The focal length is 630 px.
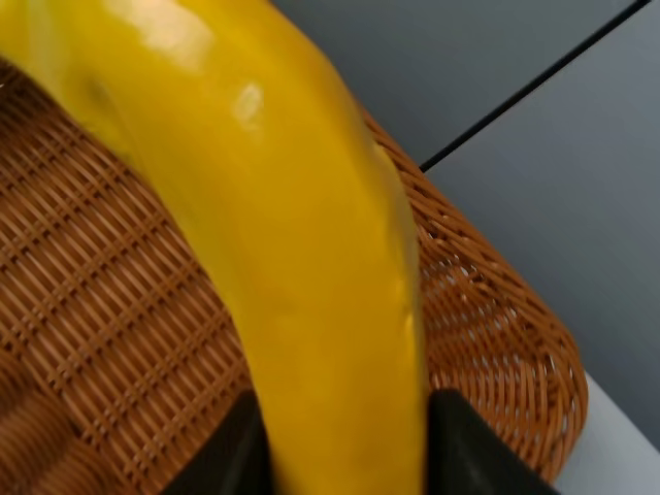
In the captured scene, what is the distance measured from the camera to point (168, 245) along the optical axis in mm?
273

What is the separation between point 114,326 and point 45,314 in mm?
27

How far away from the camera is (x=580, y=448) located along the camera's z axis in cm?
34.5

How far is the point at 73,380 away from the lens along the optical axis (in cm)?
25.4

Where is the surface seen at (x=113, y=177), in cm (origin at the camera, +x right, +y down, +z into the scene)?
(-9.4, -3.1, 27.2)

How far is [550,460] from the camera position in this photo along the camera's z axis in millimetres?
258

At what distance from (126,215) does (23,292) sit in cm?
5.1

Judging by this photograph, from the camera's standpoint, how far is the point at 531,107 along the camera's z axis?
44.5cm

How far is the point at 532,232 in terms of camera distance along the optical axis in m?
0.502

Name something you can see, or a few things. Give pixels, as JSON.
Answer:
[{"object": "banana", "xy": [299, 248]}]

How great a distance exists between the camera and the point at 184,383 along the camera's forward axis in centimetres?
26.6

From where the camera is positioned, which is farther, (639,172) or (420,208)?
(639,172)

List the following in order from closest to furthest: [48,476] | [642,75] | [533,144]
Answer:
[48,476] → [642,75] → [533,144]

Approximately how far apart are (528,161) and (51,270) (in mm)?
346

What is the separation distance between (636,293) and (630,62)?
6.40 inches

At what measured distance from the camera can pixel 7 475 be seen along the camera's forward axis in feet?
0.752

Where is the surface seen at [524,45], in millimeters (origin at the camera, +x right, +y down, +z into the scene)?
(128, -135, 422)

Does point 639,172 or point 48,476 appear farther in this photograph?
point 639,172
